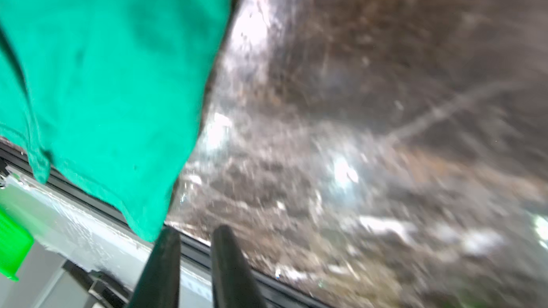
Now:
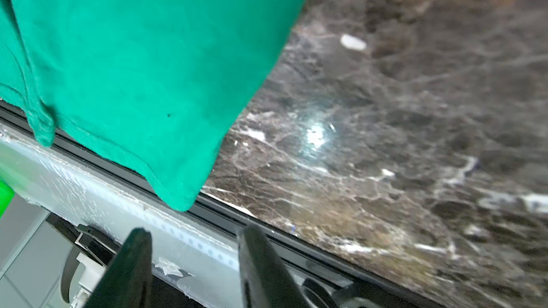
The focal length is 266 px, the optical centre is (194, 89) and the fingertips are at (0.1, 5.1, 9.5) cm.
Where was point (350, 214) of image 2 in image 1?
[277, 242]
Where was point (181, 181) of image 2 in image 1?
[146, 216]
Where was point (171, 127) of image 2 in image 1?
[138, 175]
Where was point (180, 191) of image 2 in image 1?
[145, 224]
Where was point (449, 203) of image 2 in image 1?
[325, 228]
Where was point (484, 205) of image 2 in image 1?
[344, 229]
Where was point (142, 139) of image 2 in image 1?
[118, 181]
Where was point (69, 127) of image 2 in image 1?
[62, 168]
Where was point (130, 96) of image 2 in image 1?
[105, 152]
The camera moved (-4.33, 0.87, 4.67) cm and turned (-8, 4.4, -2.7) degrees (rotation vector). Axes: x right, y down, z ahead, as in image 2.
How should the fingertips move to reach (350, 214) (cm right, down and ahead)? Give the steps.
Match in image 1: (277, 242)
Lens distortion: small
With the camera's turn undone = (277, 242) rotated by (8, -4.4, 2.7) degrees = (245, 197)
Parallax in x = 245 - 350 = -105 px
Pixels from centre = 245 - 194 = 51 px
Depth = (focal length · move right - pixels from centre · move ahead) / parallax = (266 · (-4.33) - 51 · 4.67) / (-105) = (-1151.78 - 238.17) / (-105) = -1389.95 / (-105) = 13.2 cm
Right of the camera ≈ 7.7 cm
Down from the camera ≈ 5.8 cm
Offset = (right, down, depth) - fingertips = (7.7, 5.8, 13.2) - (0.1, 5.1, 9.5) = (7.6, 0.7, 3.7) cm
Between the fingers? no
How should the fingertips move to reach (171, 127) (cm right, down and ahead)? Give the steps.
Match in image 1: (138, 175)
Lens distortion: small
With the camera's turn undone = (138, 175) rotated by (8, -4.4, 2.7) degrees = (115, 134)
Parallax in x = 115 - 171 = -56 px
Pixels from centre = 115 - 194 = -79 px
Depth = (focal length · move right - pixels from centre · move ahead) / parallax = (266 · (-4.33) - (-79) · 4.67) / (-56) = (-1151.78 - (-368.93)) / (-56) = -782.85 / (-56) = 14.0 cm
Right of the camera ≈ -1.2 cm
Down from the camera ≈ 1.8 cm
Offset = (right, down, depth) - fingertips = (-1.2, 1.8, 14.0) - (0.1, 5.1, 9.5) = (-1.3, -3.3, 4.5) cm
Between the fingers? no
